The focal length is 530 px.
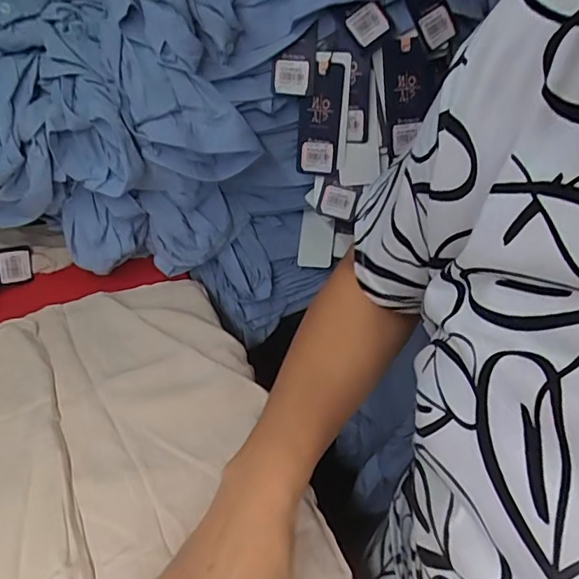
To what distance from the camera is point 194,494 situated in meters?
0.426

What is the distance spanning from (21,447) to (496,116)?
0.436m

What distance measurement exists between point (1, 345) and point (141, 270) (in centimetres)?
16.7

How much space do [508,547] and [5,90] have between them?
1.765 feet

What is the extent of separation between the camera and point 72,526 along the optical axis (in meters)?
0.393

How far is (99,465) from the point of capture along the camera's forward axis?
0.441 metres

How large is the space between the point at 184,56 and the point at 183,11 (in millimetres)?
37

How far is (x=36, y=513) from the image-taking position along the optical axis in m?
0.406

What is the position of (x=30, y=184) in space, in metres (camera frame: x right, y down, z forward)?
(-0.257, -0.105, 0.528)

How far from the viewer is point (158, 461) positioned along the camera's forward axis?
439mm

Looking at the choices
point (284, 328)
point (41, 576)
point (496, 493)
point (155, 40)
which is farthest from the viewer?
point (284, 328)

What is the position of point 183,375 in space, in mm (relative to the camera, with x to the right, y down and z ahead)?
(-101, 82, 507)

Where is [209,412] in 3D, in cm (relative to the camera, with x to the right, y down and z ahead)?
(-7.1, 11.0, 47.6)

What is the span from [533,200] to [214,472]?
1.089 ft

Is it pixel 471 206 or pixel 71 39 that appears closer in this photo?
pixel 471 206

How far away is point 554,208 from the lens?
0.211 meters

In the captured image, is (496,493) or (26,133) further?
(26,133)

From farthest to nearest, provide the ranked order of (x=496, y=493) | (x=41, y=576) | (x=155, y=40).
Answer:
(x=155, y=40) → (x=41, y=576) → (x=496, y=493)

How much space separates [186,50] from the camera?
0.492 metres

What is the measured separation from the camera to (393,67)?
543mm

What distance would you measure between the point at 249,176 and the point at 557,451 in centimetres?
49.9

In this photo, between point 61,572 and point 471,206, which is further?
point 61,572

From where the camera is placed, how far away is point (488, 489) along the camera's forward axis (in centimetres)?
23.4
